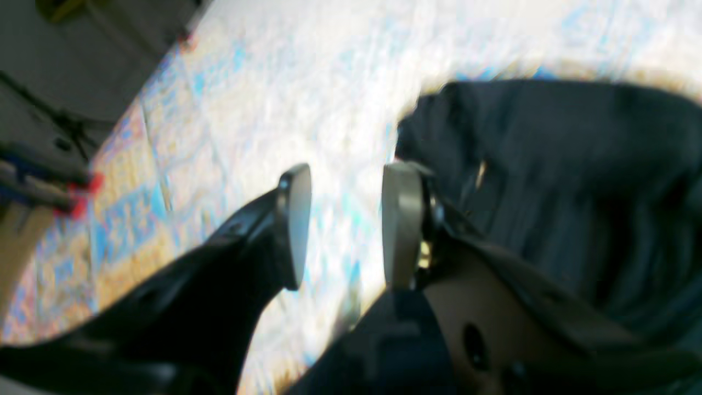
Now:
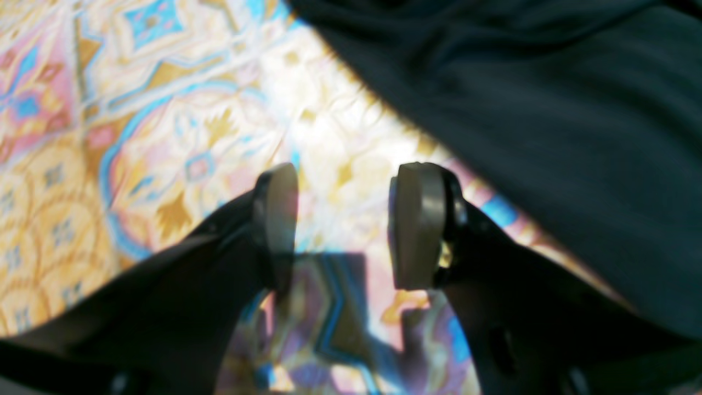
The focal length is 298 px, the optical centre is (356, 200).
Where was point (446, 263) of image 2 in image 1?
on the gripper
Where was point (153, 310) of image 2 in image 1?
on the gripper
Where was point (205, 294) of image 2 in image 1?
on the gripper
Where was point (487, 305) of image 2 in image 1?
on the gripper
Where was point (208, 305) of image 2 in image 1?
on the gripper
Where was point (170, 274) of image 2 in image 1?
on the gripper
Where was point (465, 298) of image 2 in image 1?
on the gripper
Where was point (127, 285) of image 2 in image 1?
on the gripper
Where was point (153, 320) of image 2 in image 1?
on the gripper
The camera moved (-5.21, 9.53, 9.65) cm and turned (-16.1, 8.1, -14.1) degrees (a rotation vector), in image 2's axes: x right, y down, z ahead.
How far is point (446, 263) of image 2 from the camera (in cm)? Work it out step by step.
Match in image 1: it moves with the camera, so can't triangulate
Estimated depth ≈ 8.5 cm
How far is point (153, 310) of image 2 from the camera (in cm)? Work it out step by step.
Match in image 1: it moves with the camera, so can't triangulate
Estimated depth ≈ 5.5 cm
